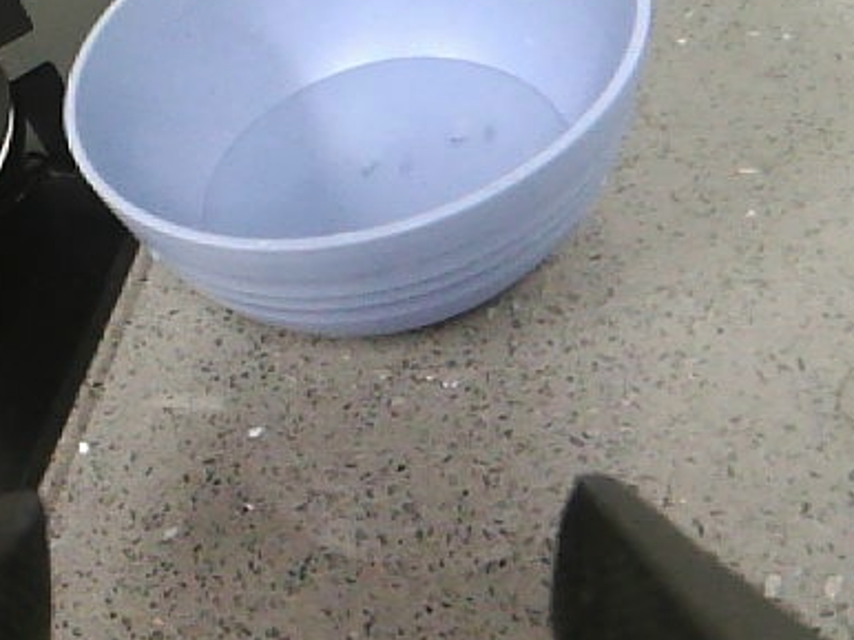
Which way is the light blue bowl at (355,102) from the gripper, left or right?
right
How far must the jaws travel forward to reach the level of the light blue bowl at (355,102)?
24.4 centimetres
